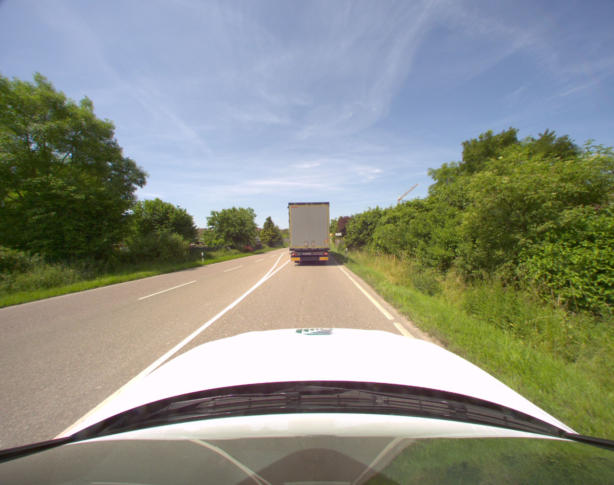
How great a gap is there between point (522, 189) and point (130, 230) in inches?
672

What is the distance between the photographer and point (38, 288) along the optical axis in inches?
349

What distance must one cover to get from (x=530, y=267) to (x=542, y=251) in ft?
1.53

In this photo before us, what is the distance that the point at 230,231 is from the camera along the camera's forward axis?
3129 centimetres

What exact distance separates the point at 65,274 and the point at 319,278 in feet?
36.4

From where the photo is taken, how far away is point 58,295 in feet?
25.9

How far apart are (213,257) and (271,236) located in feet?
103

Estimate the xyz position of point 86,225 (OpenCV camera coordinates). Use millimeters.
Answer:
(-11764, -829, 11999)

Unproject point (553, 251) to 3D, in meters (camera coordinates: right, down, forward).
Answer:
(5.35, 0.22, 5.07)

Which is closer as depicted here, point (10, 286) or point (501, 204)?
point (501, 204)

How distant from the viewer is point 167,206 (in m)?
19.2

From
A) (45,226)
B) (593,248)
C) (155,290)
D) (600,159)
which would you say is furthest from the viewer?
(45,226)

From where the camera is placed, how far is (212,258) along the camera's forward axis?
23.3 meters

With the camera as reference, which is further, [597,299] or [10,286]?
[10,286]

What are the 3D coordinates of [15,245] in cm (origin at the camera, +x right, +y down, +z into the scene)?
(-1441, 19, 1118)

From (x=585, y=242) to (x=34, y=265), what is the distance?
1872 centimetres

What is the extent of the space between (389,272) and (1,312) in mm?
12177

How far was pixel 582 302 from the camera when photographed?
4603 mm

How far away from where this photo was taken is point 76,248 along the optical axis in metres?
11.6

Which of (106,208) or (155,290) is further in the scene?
(106,208)

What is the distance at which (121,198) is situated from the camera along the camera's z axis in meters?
13.1

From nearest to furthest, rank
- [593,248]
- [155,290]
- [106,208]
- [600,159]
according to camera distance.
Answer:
[593,248] < [600,159] < [155,290] < [106,208]

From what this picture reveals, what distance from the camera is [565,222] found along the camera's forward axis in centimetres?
525
